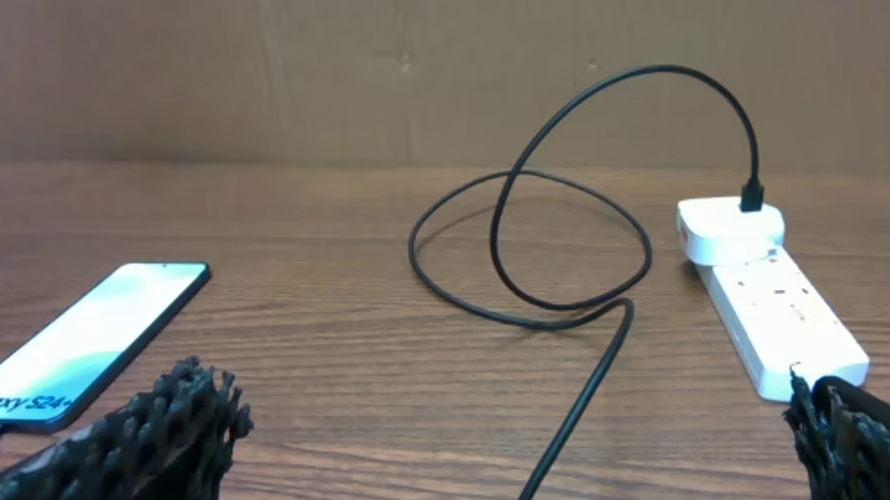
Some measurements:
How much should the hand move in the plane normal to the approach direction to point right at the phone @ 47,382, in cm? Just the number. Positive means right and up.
-28.6, -17.5
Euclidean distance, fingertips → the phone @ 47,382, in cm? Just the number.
38.6
